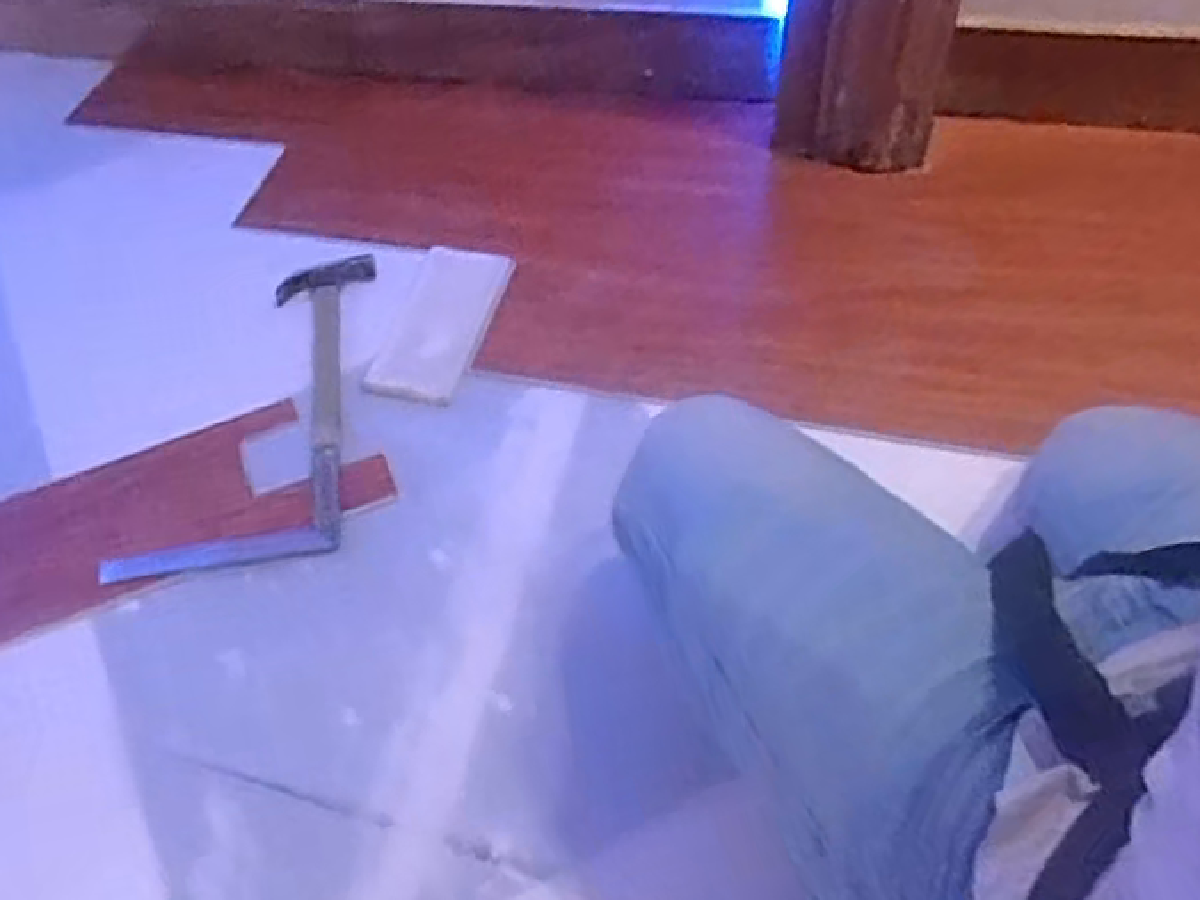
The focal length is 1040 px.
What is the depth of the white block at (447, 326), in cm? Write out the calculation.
Edges: (476, 252), (403, 400)
True span: about 19.1 cm
Span in pixels = sqrt((476 - 403)^2 + (400 - 252)^2) = 165 px
Depth = focal length * true span / span in pixels = 1040 * 19.1 / 165 = 120.4 cm
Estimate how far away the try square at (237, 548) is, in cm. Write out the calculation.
Edges: (101, 586), (339, 458)
True span: about 27.7 cm
Span in pixels = sqrt((339 - 101)^2 + (586 - 458)^2) = 270 px
Depth = focal length * true span / span in pixels = 1040 * 27.7 / 270 = 106.7 cm
